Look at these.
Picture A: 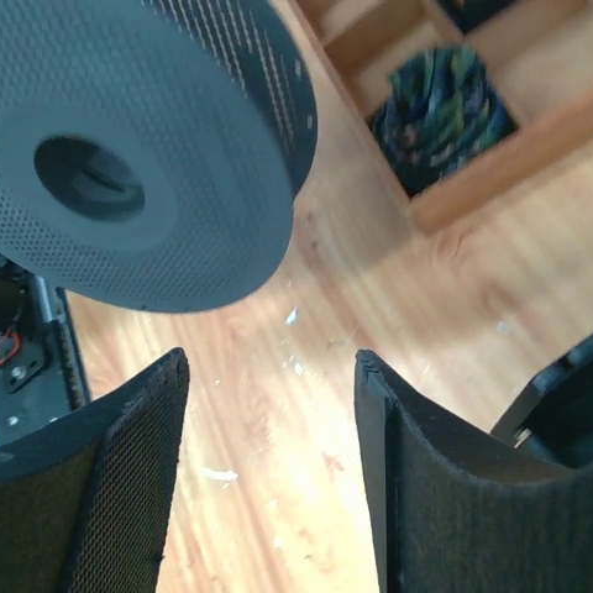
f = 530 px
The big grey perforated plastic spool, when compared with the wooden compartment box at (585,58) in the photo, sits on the left.
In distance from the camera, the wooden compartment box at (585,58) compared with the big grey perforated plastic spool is farther.
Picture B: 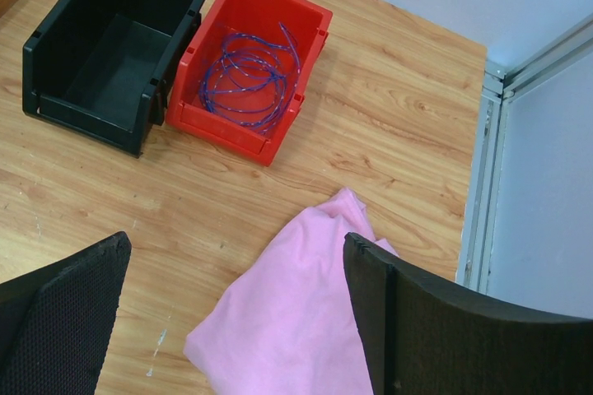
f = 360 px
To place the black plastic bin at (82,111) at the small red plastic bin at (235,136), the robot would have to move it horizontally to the right in the image.
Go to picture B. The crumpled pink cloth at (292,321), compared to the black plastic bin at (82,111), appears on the right side in the image.
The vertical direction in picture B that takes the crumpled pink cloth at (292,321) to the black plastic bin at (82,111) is up.
